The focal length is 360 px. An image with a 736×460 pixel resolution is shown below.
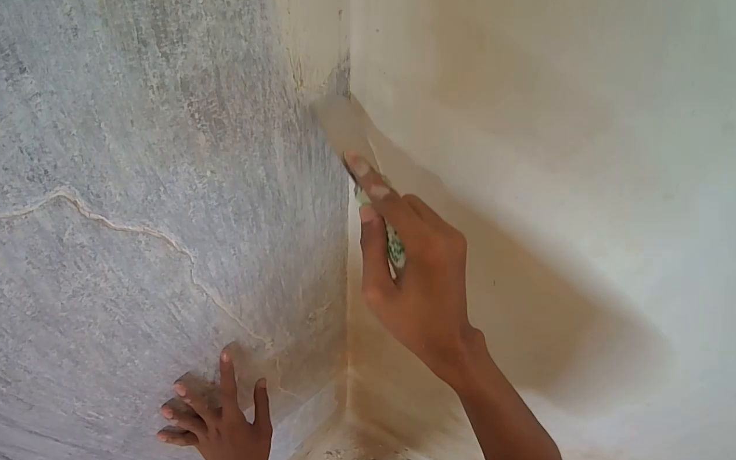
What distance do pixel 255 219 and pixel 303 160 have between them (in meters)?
0.066

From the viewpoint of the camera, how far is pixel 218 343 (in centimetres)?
31.2

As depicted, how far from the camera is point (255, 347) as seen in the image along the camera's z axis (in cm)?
38.6

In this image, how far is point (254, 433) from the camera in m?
0.345

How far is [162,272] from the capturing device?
21.1 cm

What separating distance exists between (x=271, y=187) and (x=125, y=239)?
13.0 cm

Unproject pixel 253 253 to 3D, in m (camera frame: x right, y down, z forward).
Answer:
(-0.099, 0.020, 0.301)

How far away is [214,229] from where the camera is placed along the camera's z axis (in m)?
0.243

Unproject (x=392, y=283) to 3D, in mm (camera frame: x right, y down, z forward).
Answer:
(18, 38, 254)

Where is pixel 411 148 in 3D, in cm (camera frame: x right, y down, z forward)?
(4.0, -7.5, 31.9)

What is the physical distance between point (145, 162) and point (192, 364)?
0.208 metres

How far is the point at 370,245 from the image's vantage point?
0.869ft

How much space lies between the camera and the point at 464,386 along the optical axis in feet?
0.852

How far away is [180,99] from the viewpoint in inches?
6.65

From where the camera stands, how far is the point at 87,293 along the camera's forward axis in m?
0.160
